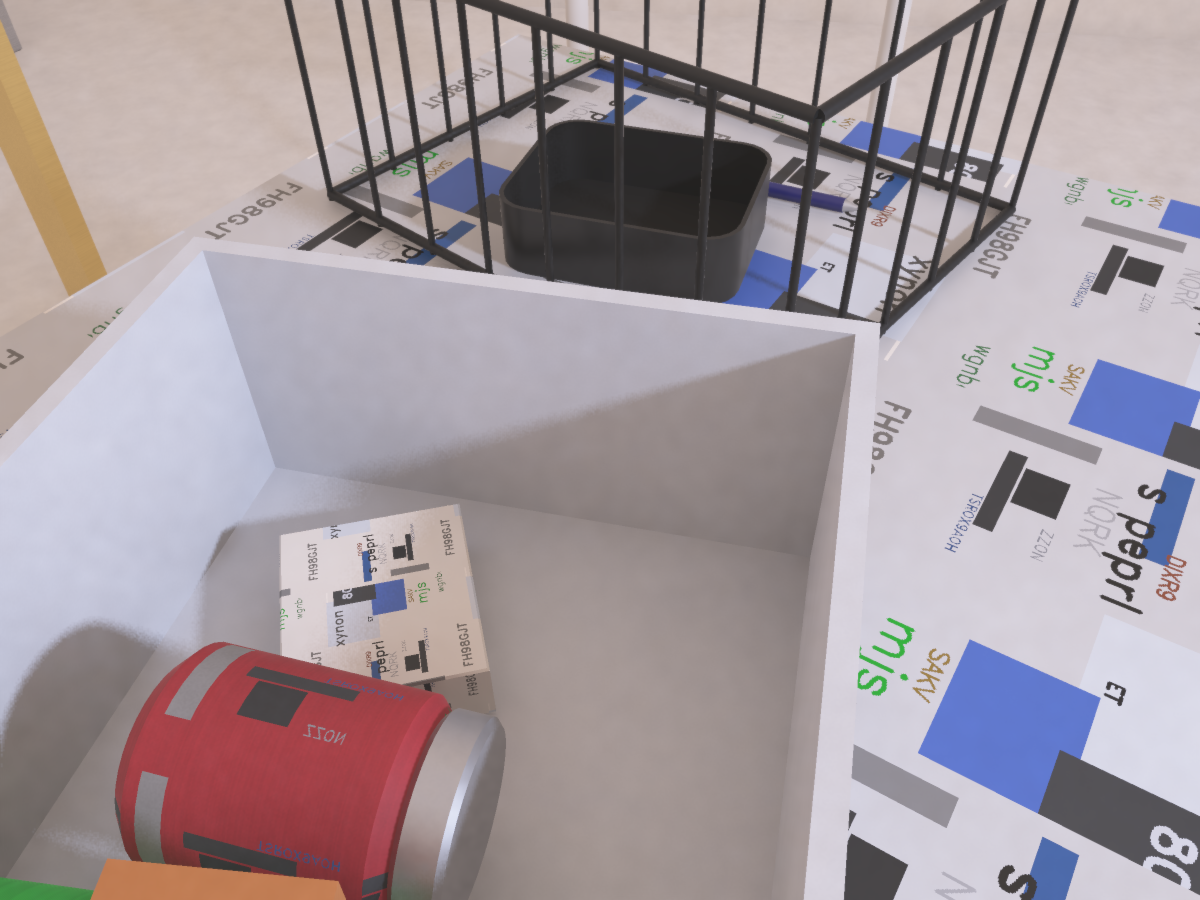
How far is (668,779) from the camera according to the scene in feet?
1.16

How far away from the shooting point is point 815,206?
0.63 meters

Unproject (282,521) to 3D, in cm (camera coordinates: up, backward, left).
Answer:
(-3.1, -44.2, 13.9)

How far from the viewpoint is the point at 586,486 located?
0.42 m

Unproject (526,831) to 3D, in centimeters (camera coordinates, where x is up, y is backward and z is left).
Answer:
(-12.8, -33.9, 2.5)

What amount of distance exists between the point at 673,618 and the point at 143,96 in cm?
260.0

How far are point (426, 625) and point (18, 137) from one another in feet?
5.36

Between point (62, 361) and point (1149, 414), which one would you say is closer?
point (1149, 414)

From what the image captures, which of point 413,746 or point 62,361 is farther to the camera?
point 62,361

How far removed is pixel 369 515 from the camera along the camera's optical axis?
0.44 m

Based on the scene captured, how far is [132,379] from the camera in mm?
355

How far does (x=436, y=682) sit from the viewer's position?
0.35m

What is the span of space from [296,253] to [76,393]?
9.5cm

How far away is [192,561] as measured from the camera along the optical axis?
1.346ft

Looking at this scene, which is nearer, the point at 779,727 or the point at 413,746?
the point at 413,746

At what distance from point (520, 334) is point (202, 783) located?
0.612ft

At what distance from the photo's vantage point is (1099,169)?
2.20 meters
